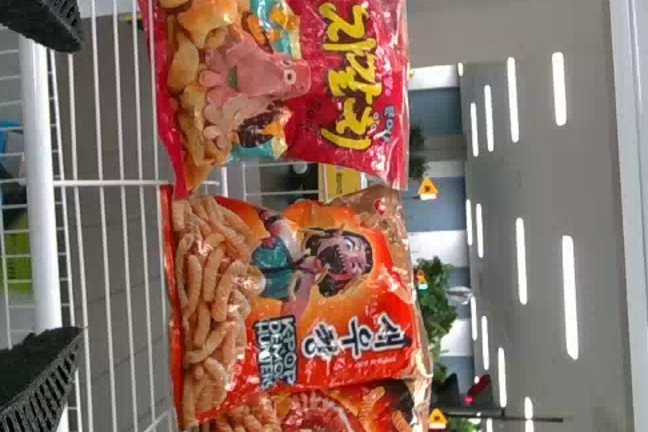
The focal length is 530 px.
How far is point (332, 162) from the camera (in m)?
0.424
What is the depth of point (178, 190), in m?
0.382
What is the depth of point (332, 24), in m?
0.407
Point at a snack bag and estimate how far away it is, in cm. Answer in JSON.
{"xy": [274, 72], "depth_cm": 36.9}
